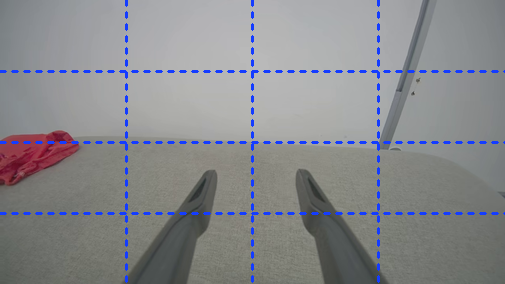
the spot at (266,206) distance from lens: 28 centimetres
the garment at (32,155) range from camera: 40 centimetres
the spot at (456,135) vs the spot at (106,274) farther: The spot at (456,135)
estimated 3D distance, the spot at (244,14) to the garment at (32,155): 58 centimetres
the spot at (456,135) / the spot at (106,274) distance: 95 centimetres
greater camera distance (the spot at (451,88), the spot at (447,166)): The spot at (451,88)
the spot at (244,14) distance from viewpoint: 49 centimetres
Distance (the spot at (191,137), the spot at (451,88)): 83 centimetres
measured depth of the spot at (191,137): 69 centimetres
